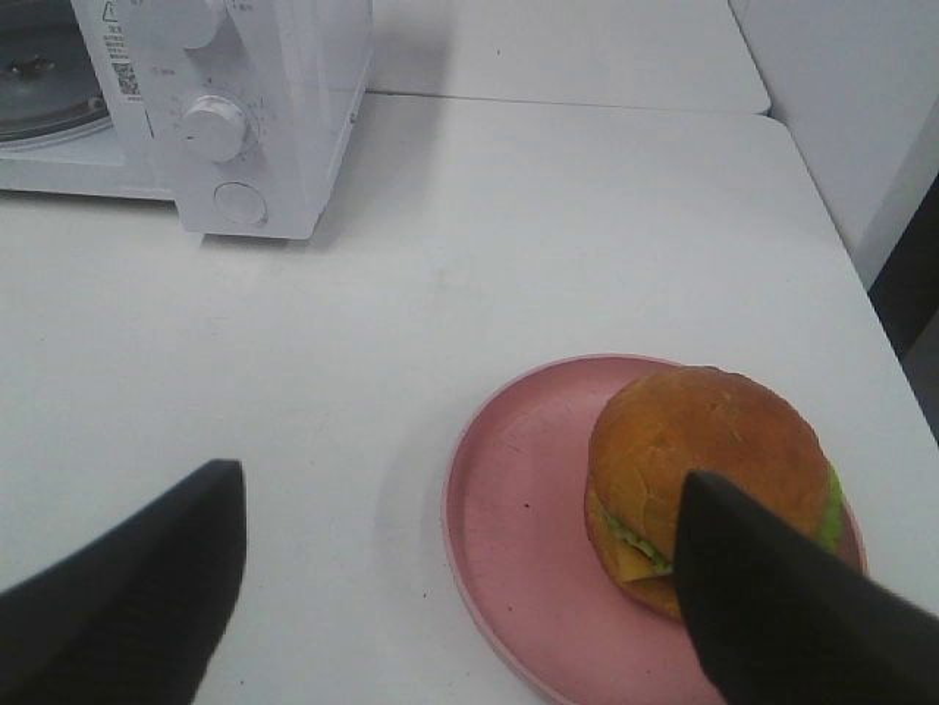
Operator: the 3d offset from hand to the pink plate located at (506, 545) in hand frame
(in cm)
Robot: right by 2.3cm, then down by 16.7cm, then forward by 20.9cm
